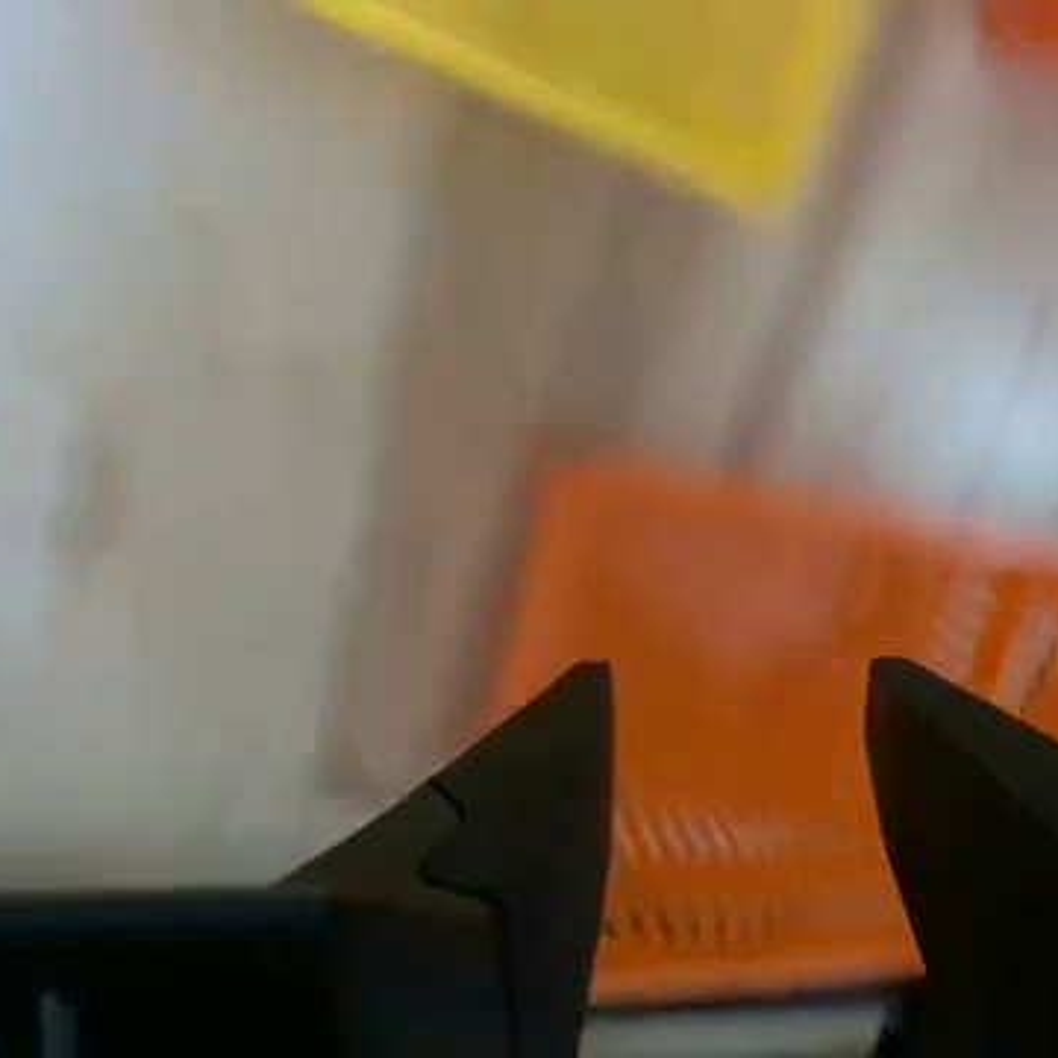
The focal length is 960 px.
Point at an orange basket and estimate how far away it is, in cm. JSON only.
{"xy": [739, 586], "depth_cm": 25.5}
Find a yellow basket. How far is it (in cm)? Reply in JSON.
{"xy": [692, 83], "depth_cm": 20.8}
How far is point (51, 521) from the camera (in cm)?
18.7
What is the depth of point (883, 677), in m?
0.102
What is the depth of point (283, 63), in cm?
17.8
